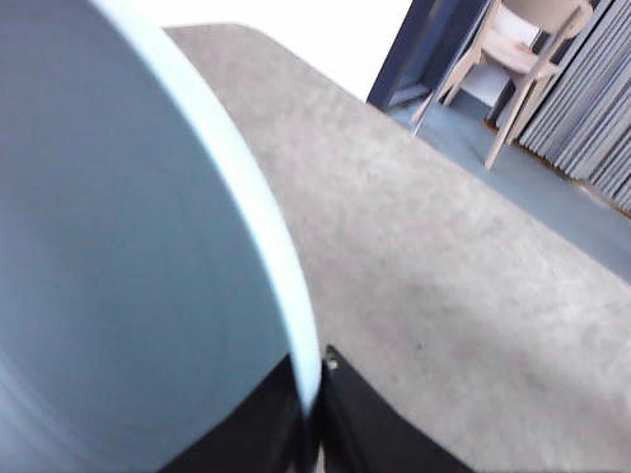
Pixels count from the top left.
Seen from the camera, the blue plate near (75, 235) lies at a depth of 157mm.
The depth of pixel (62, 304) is 172mm.
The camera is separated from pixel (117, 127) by 134mm.
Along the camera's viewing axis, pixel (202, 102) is 100mm out.
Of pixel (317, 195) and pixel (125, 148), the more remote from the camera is pixel (317, 195).
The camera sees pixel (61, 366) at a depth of 183mm.
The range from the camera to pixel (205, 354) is 149mm.
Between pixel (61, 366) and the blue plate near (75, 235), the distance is 52mm.
